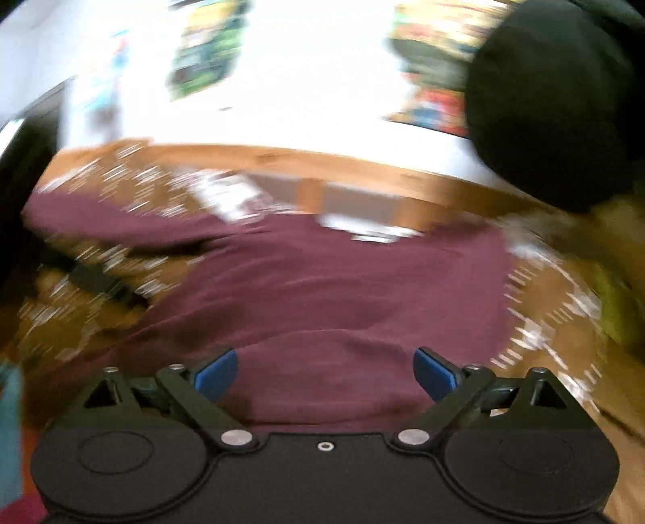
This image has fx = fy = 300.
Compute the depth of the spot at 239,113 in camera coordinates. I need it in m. ~0.61 m
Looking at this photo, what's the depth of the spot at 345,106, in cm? ~55 cm
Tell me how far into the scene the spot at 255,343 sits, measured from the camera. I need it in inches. ~11 in
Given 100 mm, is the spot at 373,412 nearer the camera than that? no
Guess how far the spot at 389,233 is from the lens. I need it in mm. ~558 mm
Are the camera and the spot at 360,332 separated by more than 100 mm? yes
